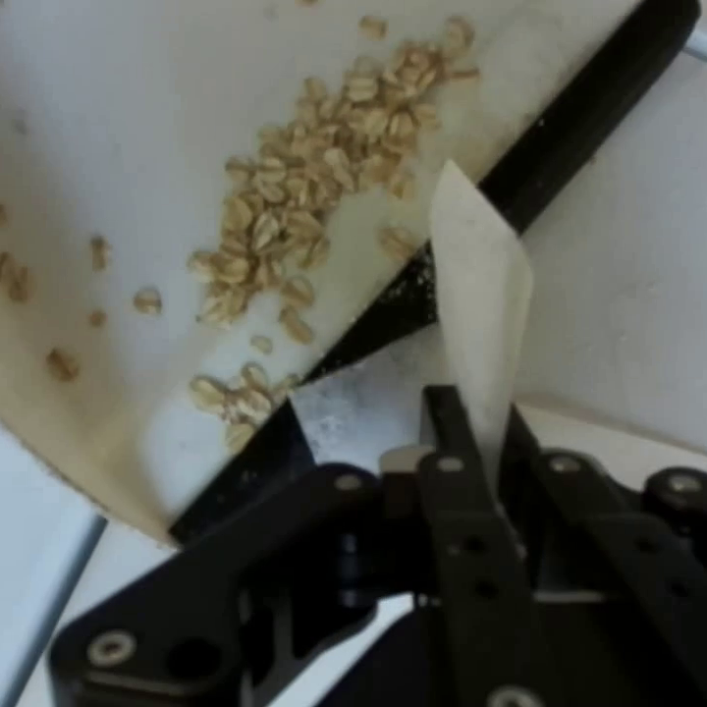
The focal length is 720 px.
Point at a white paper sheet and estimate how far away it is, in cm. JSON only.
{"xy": [479, 286], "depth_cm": 16.0}
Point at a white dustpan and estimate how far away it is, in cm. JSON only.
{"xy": [110, 109], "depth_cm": 19.0}
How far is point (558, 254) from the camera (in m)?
0.19
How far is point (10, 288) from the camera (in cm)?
18.2
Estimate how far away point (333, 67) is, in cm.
19.3
